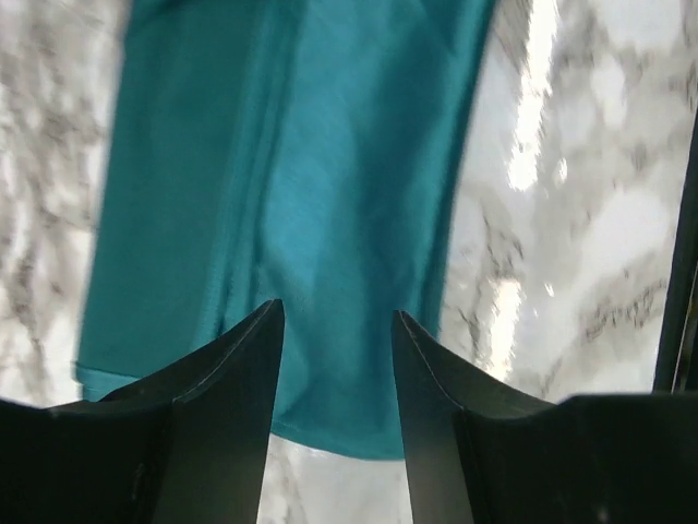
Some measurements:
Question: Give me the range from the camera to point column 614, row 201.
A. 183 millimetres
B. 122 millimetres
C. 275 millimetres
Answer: A. 183 millimetres

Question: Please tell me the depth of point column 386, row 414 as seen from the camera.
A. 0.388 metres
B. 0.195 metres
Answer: B. 0.195 metres

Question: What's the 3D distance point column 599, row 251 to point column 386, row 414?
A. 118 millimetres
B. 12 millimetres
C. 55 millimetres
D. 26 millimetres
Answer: A. 118 millimetres

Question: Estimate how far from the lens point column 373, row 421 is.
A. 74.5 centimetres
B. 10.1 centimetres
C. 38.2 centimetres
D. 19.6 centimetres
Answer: D. 19.6 centimetres

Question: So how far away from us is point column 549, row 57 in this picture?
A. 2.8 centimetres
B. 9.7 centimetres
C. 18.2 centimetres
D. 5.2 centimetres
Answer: C. 18.2 centimetres

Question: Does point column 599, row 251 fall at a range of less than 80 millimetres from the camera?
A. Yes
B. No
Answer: B. No

